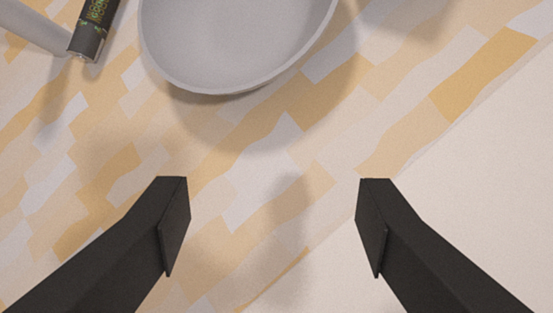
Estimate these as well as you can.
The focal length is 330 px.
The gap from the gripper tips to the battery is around 213 millimeters.
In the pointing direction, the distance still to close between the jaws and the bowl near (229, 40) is 130 millimeters.
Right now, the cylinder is 238 millimeters from the gripper tips.
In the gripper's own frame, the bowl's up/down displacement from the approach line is 41 millimeters up.
